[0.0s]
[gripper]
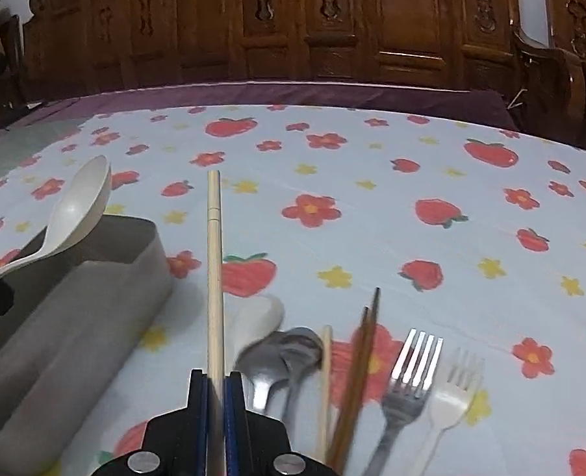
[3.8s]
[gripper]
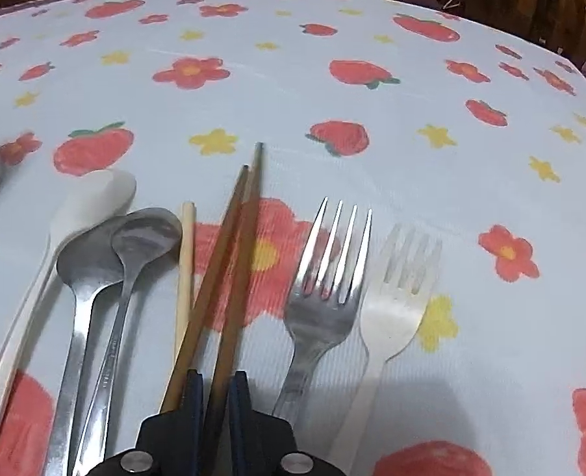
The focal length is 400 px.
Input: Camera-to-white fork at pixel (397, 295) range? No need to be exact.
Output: 0.15 m
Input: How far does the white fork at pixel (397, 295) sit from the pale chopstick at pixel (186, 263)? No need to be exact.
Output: 0.08 m
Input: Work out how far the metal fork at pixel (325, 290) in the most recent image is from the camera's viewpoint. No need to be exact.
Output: 0.15 m
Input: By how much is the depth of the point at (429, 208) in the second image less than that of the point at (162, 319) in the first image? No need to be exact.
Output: 0.09 m
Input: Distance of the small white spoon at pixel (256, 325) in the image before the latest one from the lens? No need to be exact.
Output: 0.27 m
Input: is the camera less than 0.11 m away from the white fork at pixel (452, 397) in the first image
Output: no
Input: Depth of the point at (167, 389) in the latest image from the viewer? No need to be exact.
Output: 0.12 m
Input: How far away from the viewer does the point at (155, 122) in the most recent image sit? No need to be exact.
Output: 0.23 m
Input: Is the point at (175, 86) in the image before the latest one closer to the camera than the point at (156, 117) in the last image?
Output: no
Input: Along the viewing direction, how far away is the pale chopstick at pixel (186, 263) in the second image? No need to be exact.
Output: 0.15 m
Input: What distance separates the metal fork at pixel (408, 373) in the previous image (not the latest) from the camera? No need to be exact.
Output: 0.23 m
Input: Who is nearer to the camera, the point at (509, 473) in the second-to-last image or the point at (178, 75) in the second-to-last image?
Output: the point at (509, 473) in the second-to-last image
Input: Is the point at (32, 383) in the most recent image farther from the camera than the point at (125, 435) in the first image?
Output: no
